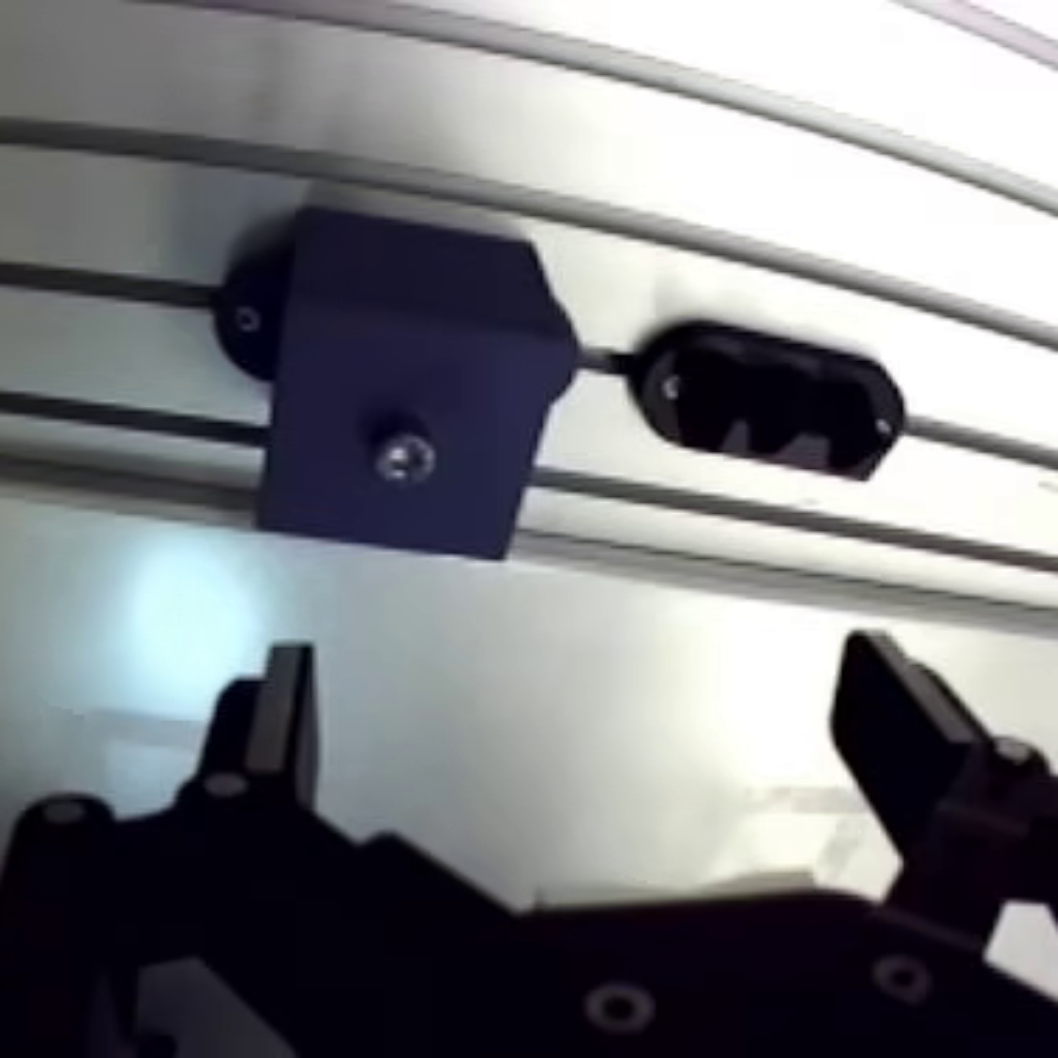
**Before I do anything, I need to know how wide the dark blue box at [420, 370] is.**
about 74 mm

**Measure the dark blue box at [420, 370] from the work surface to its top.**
about 72 mm

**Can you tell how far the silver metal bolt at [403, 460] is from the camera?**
about 295 mm

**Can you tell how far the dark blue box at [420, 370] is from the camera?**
about 282 mm

